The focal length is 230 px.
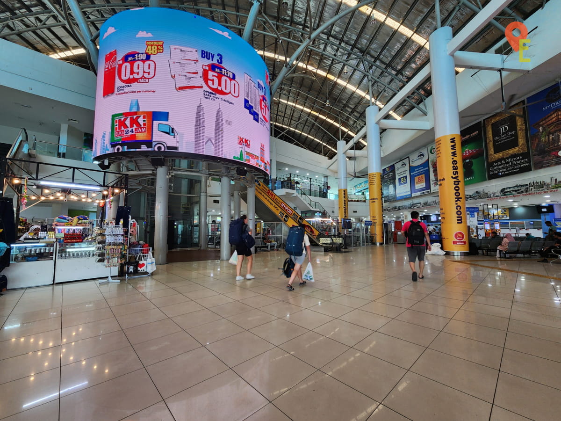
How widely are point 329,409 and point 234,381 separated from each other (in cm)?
72

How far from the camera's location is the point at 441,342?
2.32 metres

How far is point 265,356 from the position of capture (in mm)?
2111

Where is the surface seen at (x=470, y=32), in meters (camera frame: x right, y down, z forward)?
(7.89, -7.41, 9.52)

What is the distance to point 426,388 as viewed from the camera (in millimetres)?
1641

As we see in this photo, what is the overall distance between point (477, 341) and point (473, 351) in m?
0.26

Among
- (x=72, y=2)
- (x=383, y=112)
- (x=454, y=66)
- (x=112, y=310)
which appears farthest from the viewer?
(x=383, y=112)

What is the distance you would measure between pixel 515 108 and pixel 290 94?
16.7 metres

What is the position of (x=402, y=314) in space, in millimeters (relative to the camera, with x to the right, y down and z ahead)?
(1667, 1418, 3137)

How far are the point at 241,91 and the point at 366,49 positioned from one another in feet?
37.6

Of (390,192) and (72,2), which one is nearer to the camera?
(72,2)

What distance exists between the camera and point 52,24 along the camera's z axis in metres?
11.4

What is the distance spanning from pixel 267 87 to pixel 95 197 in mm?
10867

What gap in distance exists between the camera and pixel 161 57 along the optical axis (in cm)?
753

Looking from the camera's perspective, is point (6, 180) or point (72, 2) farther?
point (72, 2)

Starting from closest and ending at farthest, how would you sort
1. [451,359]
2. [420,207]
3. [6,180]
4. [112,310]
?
[451,359] < [112,310] < [6,180] < [420,207]

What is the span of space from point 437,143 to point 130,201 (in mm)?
18038

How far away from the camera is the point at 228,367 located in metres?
1.94

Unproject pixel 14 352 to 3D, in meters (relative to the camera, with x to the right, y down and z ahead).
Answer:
(-2.64, 1.40, 2.27)

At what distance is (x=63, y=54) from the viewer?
14.8 m

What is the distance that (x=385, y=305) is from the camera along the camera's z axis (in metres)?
3.51

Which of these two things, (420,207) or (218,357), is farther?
(420,207)

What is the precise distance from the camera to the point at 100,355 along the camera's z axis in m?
2.20
